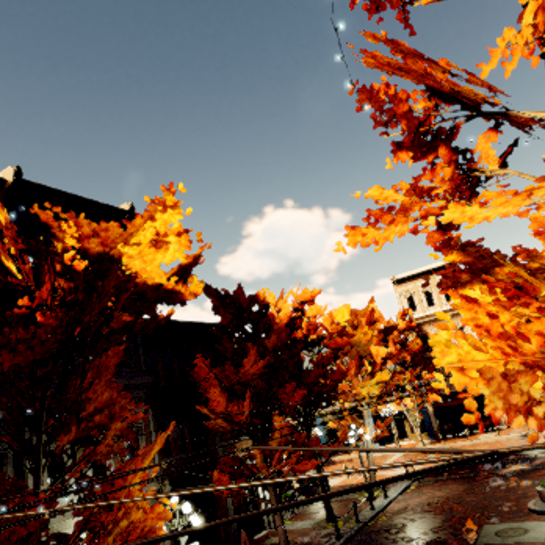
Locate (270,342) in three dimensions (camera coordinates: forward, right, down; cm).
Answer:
(1820, -11, 254)

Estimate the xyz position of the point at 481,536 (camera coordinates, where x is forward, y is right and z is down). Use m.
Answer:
(16.91, 6.99, 8.85)

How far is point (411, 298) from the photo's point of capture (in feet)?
149

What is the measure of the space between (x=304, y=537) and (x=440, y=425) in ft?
83.5

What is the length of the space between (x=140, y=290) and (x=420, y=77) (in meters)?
7.11

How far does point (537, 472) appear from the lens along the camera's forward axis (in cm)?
2424

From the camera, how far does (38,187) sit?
16747 mm

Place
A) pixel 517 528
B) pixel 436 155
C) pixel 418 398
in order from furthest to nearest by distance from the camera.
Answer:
pixel 418 398
pixel 517 528
pixel 436 155

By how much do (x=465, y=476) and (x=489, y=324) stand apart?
1025 inches

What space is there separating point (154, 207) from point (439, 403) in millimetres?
37434

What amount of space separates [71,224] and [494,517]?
1815 cm

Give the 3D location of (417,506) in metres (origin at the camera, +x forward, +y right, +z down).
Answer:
(22.53, 6.46, 10.49)

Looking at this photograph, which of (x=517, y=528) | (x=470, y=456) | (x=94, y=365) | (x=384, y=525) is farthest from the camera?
(x=384, y=525)

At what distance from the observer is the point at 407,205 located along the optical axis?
25.8 feet

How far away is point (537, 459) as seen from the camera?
2696 cm

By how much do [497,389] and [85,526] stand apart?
10.1 metres

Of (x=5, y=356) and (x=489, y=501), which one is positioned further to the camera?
(x=489, y=501)

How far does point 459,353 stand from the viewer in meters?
6.73

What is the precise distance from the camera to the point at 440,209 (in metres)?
7.45

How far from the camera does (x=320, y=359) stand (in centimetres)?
2292

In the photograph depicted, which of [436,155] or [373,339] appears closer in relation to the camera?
[436,155]

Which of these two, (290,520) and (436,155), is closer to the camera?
(436,155)

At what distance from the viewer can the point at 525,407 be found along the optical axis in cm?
456
